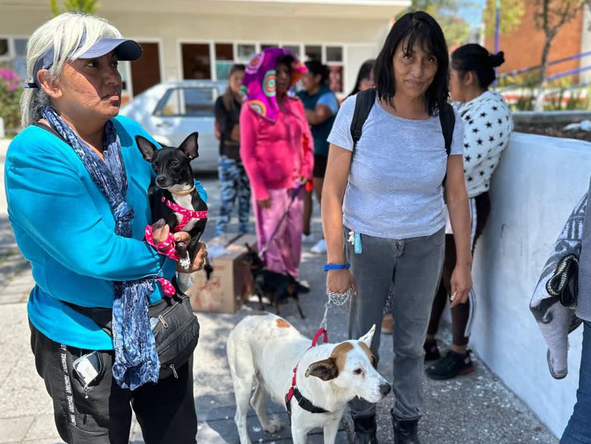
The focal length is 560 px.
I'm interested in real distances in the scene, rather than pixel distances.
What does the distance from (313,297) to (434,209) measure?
8.81ft

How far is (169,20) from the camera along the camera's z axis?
1963 centimetres

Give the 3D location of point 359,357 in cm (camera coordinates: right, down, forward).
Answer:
(27, 57, 236)

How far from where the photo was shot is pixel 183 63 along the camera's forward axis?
2013 cm

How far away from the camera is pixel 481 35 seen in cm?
2808

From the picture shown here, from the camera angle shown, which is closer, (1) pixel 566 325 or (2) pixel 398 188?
(1) pixel 566 325

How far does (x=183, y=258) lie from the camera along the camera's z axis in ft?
6.38

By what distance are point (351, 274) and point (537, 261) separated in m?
1.05

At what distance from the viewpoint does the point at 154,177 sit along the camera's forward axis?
2139mm

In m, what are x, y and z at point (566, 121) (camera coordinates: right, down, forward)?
(3.37, -1.24, 6.70)

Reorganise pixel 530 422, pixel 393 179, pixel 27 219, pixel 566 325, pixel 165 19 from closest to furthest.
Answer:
pixel 27 219 < pixel 566 325 < pixel 393 179 < pixel 530 422 < pixel 165 19

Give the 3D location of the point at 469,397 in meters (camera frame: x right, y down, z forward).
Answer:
(1.05, 1.06, 3.32)

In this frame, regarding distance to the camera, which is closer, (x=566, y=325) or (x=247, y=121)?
(x=566, y=325)

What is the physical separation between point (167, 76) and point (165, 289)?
1925 cm

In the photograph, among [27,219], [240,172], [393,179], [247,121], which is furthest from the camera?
[240,172]

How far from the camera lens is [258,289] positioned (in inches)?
186

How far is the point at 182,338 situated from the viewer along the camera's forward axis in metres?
1.99

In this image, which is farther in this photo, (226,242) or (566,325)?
(226,242)

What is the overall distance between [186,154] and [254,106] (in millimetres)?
2362

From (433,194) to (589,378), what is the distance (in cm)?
100

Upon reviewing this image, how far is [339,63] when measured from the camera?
20.8 meters

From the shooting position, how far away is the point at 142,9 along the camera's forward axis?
1911cm

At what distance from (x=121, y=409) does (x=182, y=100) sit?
938cm
